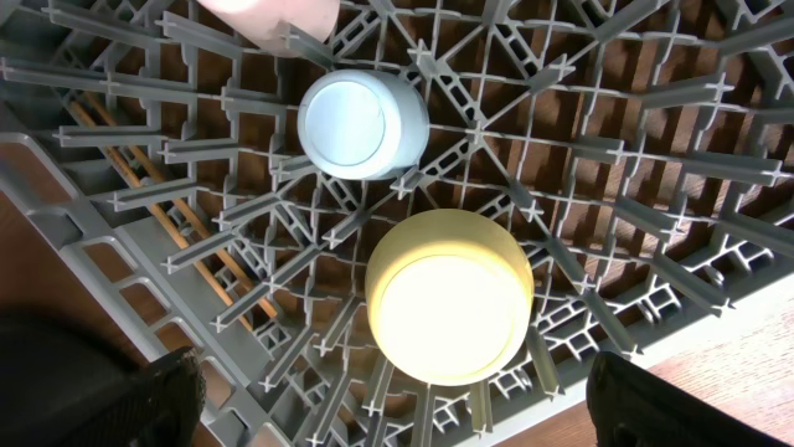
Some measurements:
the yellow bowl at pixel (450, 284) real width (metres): 0.10
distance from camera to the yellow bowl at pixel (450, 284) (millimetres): 239
